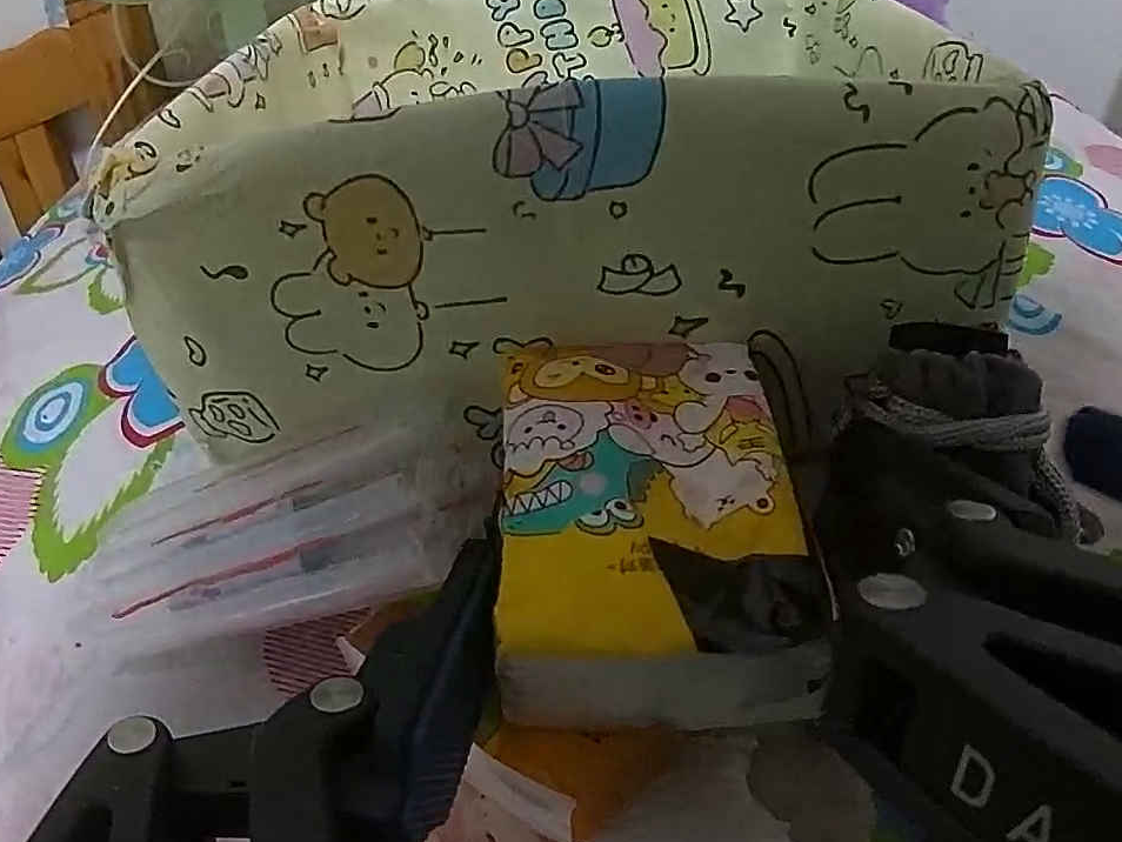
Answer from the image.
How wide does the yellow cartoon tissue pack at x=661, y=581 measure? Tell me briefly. In reality, the yellow cartoon tissue pack at x=661, y=581 is 4.5 centimeters wide.
